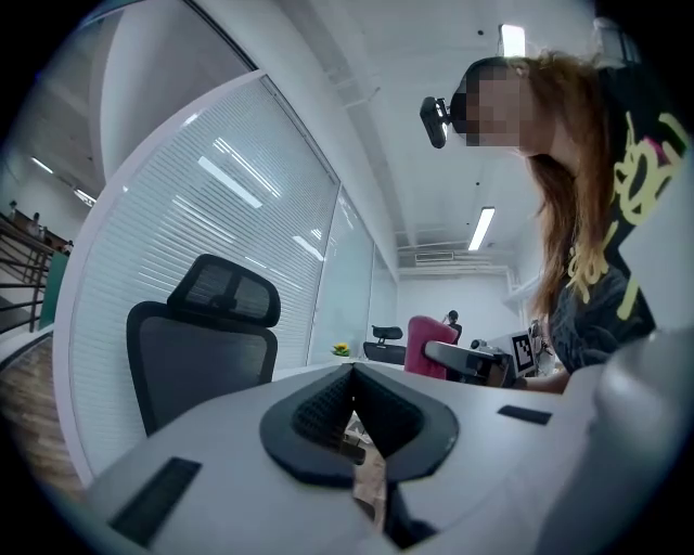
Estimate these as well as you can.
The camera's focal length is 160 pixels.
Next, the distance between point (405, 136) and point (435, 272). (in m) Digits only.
3.02

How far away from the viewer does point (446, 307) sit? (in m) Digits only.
3.60

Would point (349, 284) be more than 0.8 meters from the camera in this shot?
Yes.

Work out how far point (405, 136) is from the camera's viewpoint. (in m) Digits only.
1.74

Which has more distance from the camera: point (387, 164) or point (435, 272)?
point (435, 272)

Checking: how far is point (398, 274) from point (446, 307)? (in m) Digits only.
1.47

